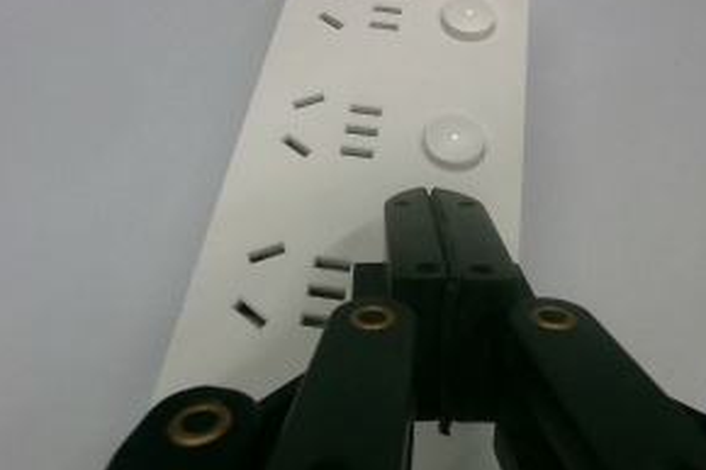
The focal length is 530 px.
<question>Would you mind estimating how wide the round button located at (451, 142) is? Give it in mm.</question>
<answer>About 15 mm.</answer>
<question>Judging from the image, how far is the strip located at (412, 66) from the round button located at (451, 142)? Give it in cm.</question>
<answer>About 2.7 cm, straight-line.</answer>
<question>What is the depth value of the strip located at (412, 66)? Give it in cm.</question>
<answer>14.0 cm from the camera.</answer>
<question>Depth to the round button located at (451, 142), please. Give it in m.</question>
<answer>0.128 m or so.</answer>
